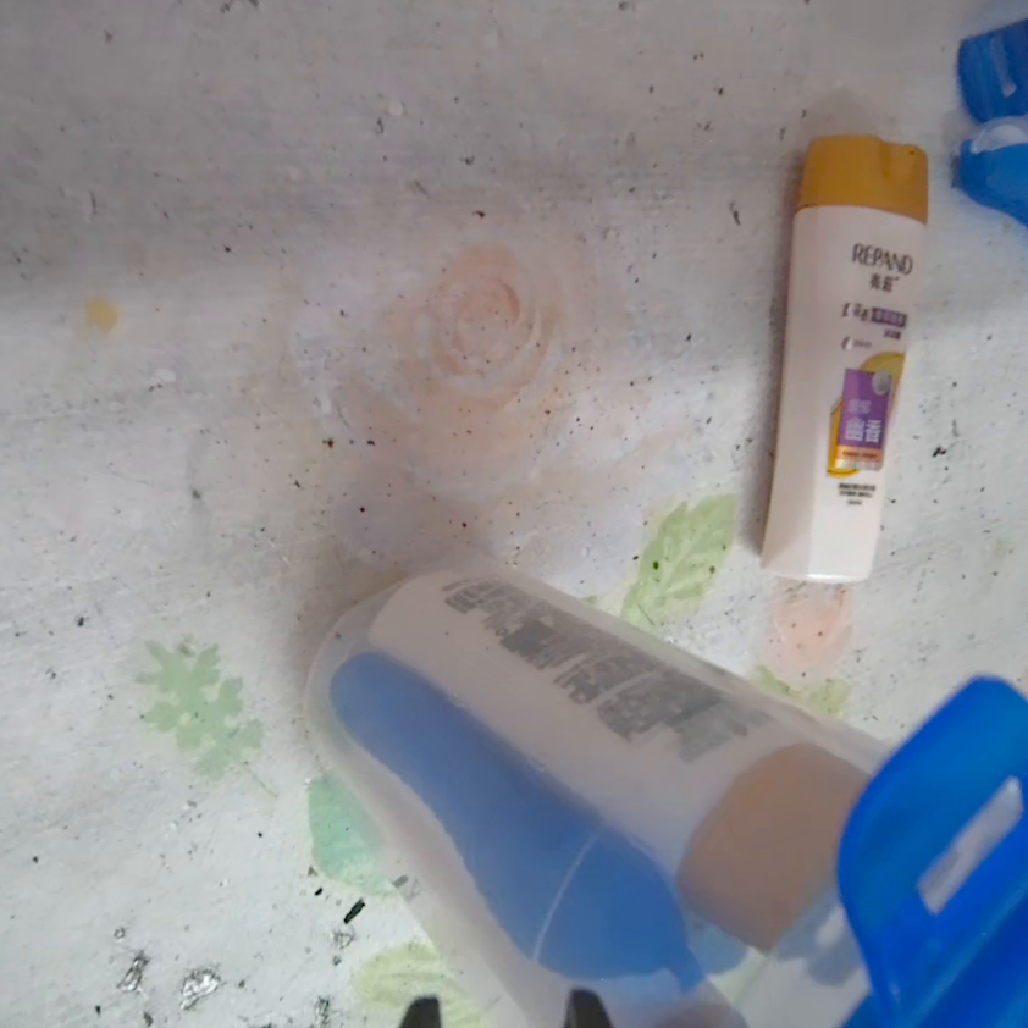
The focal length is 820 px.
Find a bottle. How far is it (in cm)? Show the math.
Pixel: (858, 231)
Edges: (784, 353), (904, 364)
Apparent span = sqrt((904 - 784)**2 + (364 - 353)**2) = 121 px
Physical span ~ 3.6 cm
Depth = focal length * physical span / apparent span = 820 * 3.6 / 121 = 24.4 cm
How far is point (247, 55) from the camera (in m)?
0.173
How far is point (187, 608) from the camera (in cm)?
18.8
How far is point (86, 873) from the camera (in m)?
0.188
